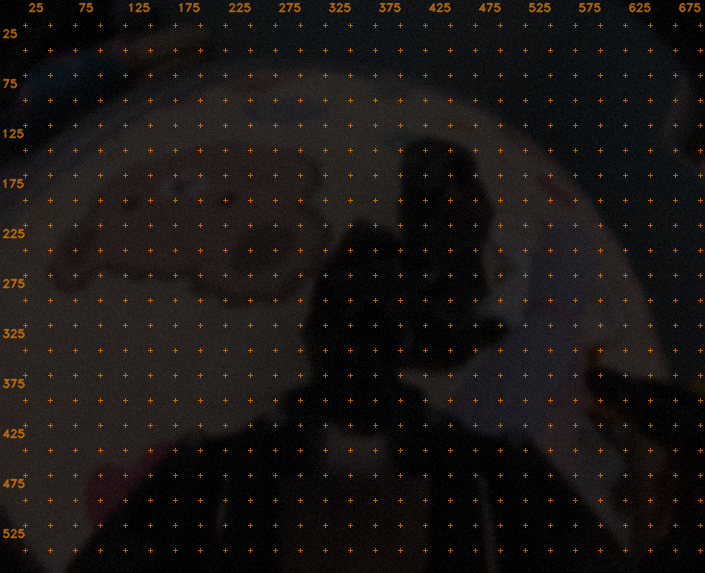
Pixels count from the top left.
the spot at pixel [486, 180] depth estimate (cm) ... 25.4
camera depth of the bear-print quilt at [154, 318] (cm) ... 11.4
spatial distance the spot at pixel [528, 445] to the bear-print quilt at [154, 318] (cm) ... 16.8
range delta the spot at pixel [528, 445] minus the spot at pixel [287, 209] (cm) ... -11.5
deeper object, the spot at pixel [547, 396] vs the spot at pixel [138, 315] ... spot at pixel [138, 315]
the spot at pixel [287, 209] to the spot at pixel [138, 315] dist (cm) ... 11.7
